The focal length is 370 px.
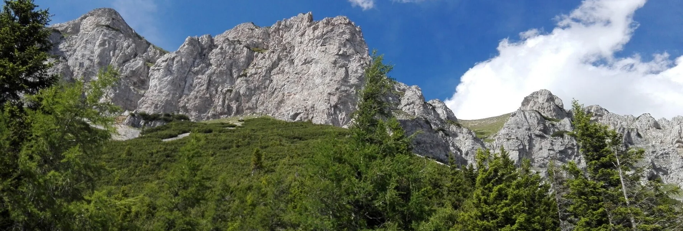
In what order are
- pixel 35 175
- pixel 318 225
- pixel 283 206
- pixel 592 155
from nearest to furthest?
pixel 35 175, pixel 318 225, pixel 592 155, pixel 283 206

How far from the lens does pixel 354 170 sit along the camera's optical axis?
13.7 m

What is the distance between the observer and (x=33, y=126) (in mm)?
10617

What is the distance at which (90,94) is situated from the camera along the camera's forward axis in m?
11.5

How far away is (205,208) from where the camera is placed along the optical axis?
2566 cm

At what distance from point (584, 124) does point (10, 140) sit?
84.4 feet

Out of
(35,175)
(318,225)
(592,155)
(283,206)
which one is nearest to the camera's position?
(35,175)

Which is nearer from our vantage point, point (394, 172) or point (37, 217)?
point (37, 217)

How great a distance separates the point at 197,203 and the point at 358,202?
11.6 metres

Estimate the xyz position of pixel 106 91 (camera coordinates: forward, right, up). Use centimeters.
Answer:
(1299, -818, 84)

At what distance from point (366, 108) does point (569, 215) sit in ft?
60.7

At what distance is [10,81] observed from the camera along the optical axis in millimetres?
11758

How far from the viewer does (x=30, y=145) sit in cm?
1053

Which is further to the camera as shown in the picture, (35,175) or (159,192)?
(159,192)

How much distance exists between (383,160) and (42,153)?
415 inches

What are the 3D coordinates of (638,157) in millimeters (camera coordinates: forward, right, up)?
(19719, 15697, -2230)

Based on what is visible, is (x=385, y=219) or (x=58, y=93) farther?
(x=385, y=219)

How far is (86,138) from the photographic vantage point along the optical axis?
447 inches

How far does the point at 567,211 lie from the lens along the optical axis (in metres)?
25.3

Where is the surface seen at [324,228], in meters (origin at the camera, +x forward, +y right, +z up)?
(12.70, -0.56, -3.84)

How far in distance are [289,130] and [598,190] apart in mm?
61242

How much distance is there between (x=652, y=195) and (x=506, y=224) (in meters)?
7.20

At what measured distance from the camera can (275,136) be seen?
6769 centimetres
